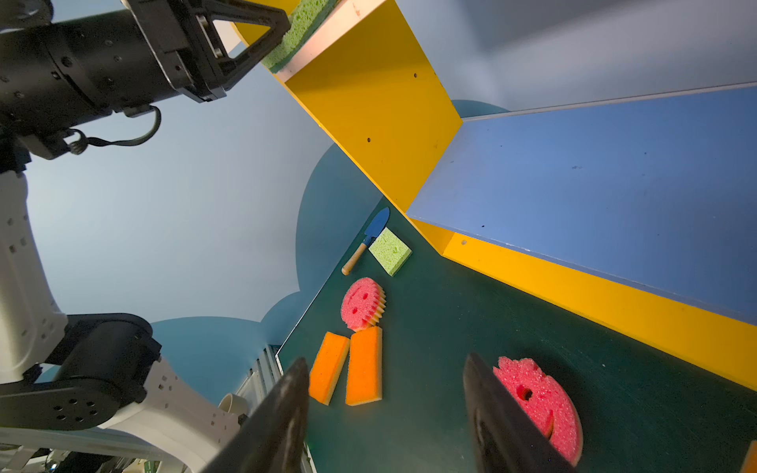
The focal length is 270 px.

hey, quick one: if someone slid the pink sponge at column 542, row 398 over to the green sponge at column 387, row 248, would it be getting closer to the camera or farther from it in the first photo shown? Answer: farther
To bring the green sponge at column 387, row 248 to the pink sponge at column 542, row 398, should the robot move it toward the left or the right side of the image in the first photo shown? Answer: right
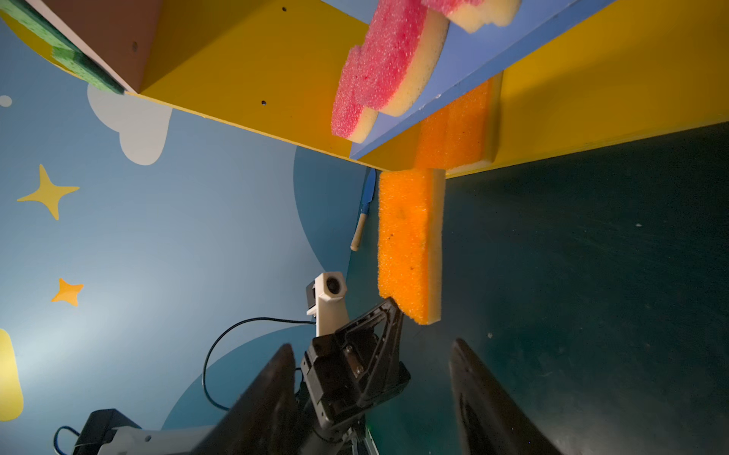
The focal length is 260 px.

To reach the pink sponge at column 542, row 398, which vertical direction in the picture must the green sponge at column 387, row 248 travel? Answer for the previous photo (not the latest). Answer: down
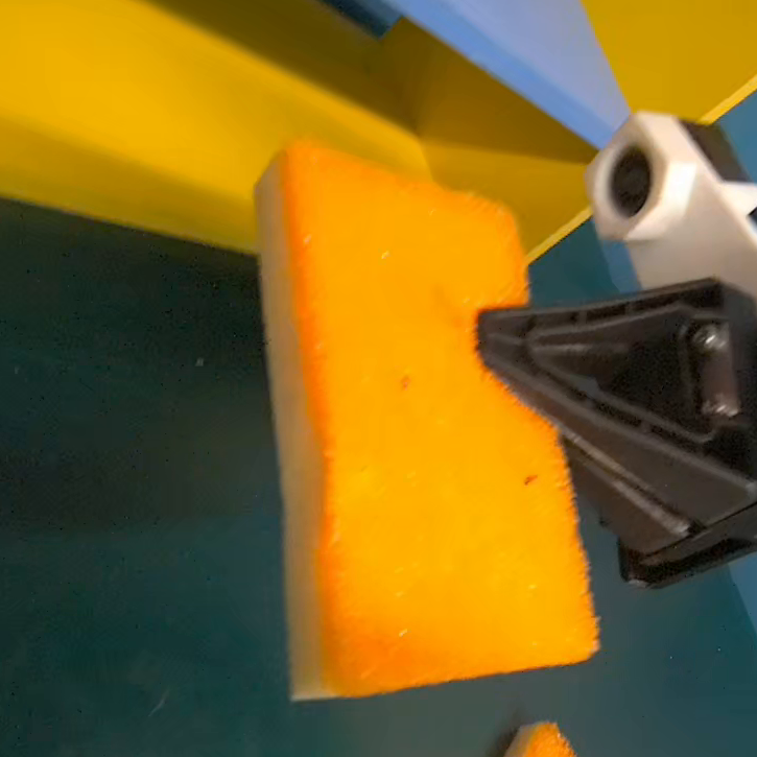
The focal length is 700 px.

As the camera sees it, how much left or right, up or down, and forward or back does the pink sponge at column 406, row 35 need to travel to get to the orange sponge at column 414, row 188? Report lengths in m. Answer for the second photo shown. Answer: right 0.011m / down 0.099m / forward 0.028m
